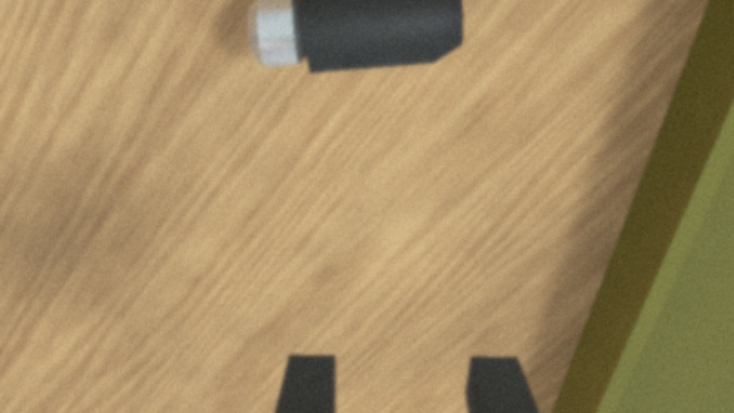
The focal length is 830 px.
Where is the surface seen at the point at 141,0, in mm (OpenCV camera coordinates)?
(-59, -54, 214)

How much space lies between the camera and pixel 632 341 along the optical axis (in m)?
0.266

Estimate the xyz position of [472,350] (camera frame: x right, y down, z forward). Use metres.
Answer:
(0.039, 0.053, 0.312)

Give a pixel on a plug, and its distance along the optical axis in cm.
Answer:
[359, 24], 19.8 cm

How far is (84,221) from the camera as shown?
0.861ft

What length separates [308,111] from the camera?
23.9 cm

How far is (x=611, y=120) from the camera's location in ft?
0.806

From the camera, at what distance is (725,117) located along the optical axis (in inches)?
8.30

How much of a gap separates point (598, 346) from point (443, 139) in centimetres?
9.9

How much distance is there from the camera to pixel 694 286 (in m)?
0.289

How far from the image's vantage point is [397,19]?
198 millimetres

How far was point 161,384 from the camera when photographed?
12.55 inches
